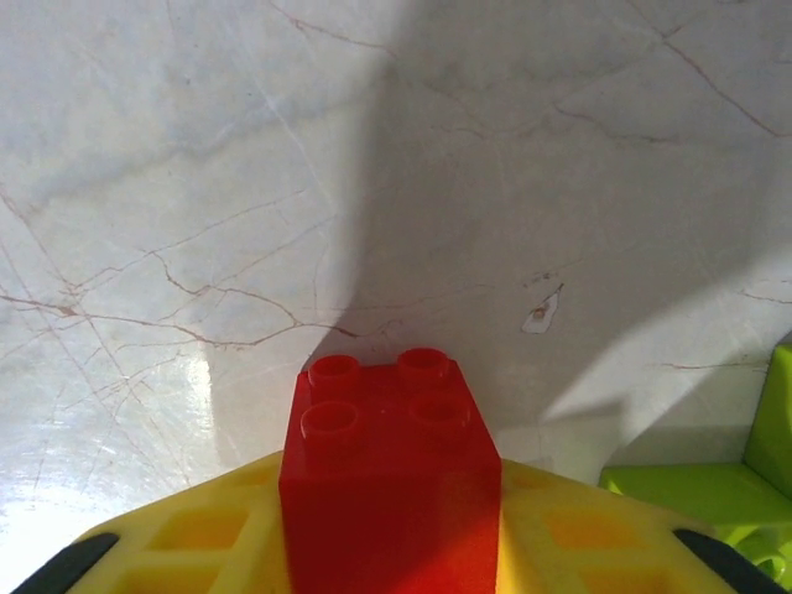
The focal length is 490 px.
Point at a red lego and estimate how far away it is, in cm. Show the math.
Location: (389, 483)
Edges: (281, 471), (500, 471)
Apparent size = 500 - 281 = 219 px
Actual size: about 3.2 cm
Distance from the camera = focal length * actual size / apparent size = 490 * 3.2 / 219 = 7.2 cm
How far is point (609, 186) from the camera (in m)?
0.091
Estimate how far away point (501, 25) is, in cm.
7.9
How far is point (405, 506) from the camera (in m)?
0.071
